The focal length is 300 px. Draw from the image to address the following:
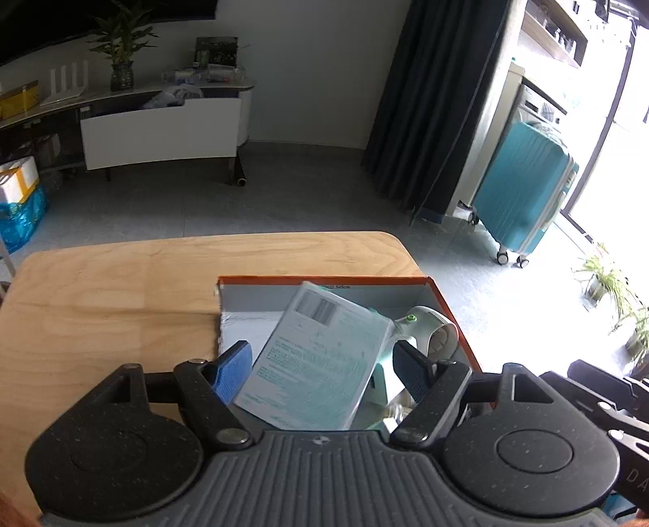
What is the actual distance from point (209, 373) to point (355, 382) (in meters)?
0.055

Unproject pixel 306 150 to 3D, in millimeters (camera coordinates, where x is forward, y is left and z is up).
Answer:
(1472, 85, 655)

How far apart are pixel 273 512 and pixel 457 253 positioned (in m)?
1.240

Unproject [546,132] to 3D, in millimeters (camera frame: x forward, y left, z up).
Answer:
(1079, -1128, 729)

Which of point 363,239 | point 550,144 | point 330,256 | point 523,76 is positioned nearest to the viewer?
point 330,256

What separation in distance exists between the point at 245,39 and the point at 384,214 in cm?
99.4

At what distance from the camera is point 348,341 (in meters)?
0.125

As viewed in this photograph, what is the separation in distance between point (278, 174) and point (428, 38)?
90.5 centimetres

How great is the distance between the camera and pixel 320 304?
0.450 feet

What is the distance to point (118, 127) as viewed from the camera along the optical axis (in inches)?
28.71

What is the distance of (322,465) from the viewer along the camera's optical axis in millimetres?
51

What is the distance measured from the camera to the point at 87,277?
0.869 feet

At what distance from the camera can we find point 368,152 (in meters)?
1.436

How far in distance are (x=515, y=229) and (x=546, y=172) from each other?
0.928ft

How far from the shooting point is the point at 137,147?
0.811 metres

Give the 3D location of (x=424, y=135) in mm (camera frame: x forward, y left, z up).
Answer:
(1082, -412, 575)

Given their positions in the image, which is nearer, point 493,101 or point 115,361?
point 115,361

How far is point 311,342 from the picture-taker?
12.4 cm

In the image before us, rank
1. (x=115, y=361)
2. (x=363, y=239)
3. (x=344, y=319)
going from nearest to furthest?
(x=344, y=319), (x=115, y=361), (x=363, y=239)

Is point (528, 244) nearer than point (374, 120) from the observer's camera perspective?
Yes

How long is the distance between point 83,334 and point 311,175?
1266 millimetres

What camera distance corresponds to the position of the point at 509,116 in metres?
1.104

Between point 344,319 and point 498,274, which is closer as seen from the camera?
point 344,319
